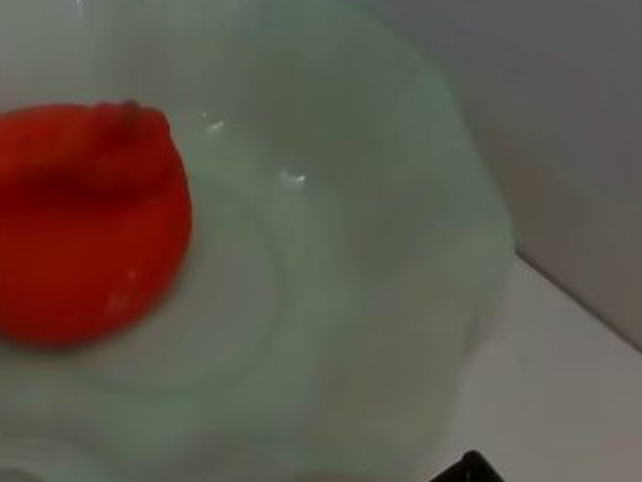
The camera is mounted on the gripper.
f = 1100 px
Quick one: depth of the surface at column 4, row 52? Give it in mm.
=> It's about 378 millimeters away.
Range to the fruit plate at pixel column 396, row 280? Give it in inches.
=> 14.8 inches.
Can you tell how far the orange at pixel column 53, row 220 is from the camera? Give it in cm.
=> About 33.2 centimeters from the camera.
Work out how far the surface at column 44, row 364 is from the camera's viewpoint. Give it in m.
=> 0.359 meters or so.
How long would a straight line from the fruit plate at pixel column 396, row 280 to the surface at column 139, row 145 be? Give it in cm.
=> I get 10.2 centimeters.
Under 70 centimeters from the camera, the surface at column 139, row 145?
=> yes
